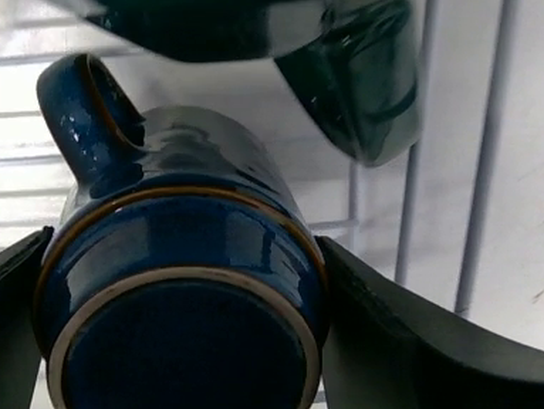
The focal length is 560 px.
Question: In this photo, does the spot at 26,389 lie less than 10 inches from the point the shot was taken from? Answer yes or no.
Answer: Yes.

Question: How far back from the lens is the spot at 502,39, in inches? No need to be exact. Reply in plain English.
Answer: Approximately 7 inches.

Question: In the actual world, the spot at 502,39 is how far from the spot at 377,48, in inches? No need to be exact. Reply in plain English.
Answer: Around 5 inches.

Question: distance from the spot at 274,392 to the spot at 26,389, in inches? No need to be exact. Reply in plain English.
Answer: The distance is about 2 inches.

